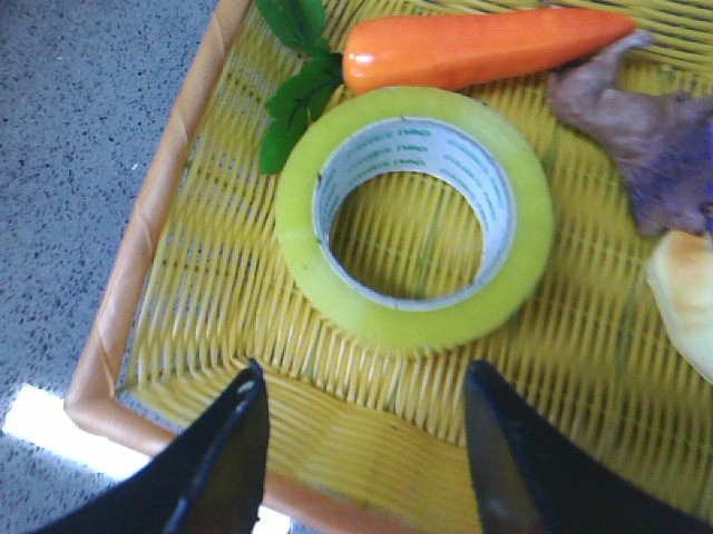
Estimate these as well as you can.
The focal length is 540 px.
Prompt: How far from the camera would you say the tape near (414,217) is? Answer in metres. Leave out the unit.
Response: 0.276

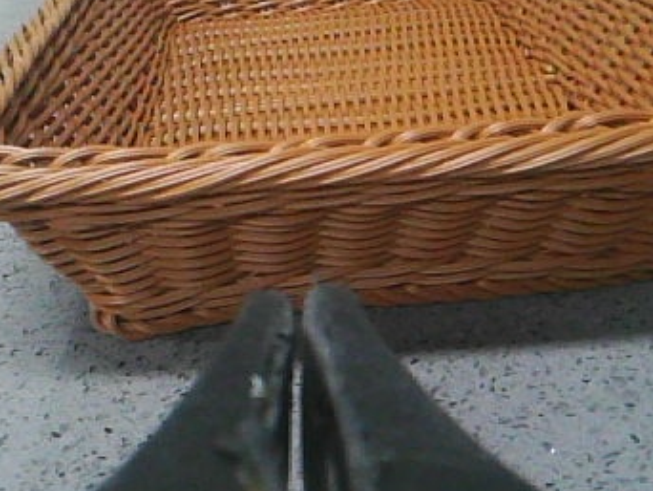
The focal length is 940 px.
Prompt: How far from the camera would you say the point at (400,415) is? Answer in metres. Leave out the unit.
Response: 0.084

